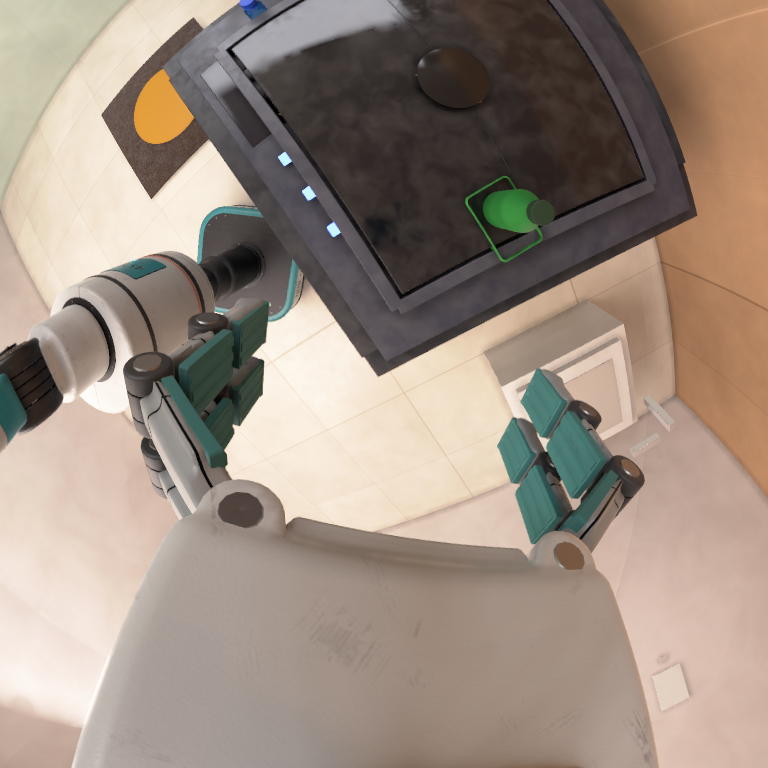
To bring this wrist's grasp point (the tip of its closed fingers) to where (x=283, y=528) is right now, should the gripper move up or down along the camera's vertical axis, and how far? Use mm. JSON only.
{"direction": "down", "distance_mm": 25}

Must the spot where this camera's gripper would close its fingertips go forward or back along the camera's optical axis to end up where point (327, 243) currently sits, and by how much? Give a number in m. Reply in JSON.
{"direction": "forward", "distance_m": 0.405}

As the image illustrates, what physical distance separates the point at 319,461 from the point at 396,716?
6.739 feet

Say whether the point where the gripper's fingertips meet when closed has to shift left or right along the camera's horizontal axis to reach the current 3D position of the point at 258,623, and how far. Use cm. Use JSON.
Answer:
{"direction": "left", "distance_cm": 2.1}

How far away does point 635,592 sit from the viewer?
40.32 inches

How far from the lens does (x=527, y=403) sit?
5.62 inches

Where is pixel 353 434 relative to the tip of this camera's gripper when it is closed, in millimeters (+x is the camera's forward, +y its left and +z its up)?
(1723, 177, -286)

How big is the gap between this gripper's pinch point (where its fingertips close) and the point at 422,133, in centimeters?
48.9

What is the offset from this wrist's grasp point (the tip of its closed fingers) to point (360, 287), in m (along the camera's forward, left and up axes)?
(0.445, 0.048, 0.175)

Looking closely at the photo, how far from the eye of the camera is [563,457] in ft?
0.356

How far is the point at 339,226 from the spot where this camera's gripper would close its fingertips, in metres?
0.457

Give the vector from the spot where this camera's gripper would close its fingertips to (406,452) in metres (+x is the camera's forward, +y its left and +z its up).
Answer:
(1.775, -0.126, -0.400)

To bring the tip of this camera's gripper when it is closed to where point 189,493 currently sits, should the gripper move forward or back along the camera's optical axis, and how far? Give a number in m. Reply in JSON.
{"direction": "back", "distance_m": 0.094}

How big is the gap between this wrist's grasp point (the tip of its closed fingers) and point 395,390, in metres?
1.568

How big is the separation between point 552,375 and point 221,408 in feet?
0.443

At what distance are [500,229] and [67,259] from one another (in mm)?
2406

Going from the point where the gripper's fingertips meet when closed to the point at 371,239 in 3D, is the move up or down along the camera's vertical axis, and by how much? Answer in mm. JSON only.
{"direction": "up", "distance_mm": 239}

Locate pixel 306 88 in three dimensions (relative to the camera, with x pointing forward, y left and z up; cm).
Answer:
(38.8, 12.7, 48.4)

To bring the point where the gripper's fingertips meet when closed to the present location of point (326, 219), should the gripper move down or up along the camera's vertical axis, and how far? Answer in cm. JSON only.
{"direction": "up", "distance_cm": 28.6}

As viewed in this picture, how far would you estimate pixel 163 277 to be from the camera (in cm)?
60.1
